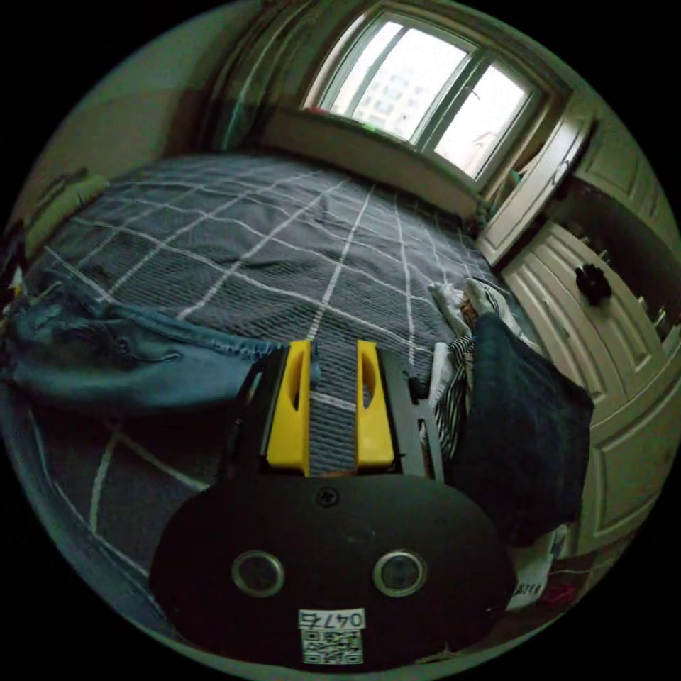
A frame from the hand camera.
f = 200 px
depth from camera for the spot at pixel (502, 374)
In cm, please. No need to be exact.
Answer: Approximately 22 cm.
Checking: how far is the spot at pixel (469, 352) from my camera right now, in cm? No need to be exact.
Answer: 29 cm, roughly.
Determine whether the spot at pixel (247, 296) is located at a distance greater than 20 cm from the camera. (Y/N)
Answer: Y
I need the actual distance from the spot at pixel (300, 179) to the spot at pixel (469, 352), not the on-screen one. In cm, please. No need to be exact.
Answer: It comes to 120 cm.
